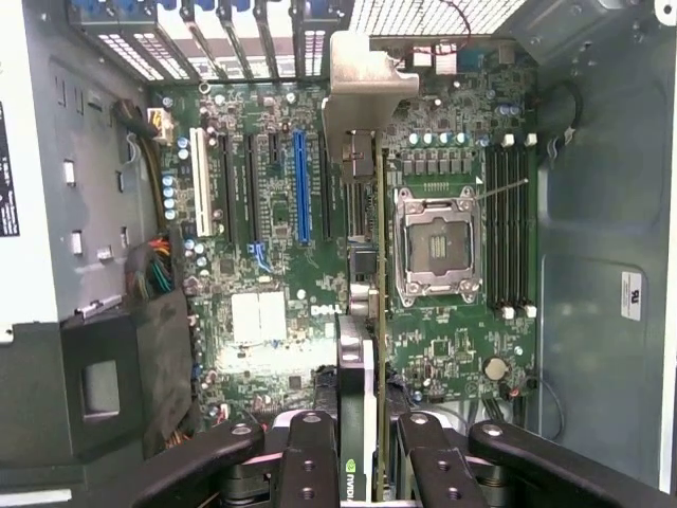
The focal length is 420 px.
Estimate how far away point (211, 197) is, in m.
0.346
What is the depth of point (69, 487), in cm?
22.3
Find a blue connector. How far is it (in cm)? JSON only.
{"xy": [299, 137], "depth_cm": 34.1}
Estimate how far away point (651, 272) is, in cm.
24.4
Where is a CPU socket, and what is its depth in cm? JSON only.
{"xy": [438, 235], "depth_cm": 36.2}
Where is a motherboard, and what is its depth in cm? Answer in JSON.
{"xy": [271, 221], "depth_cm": 35.3}
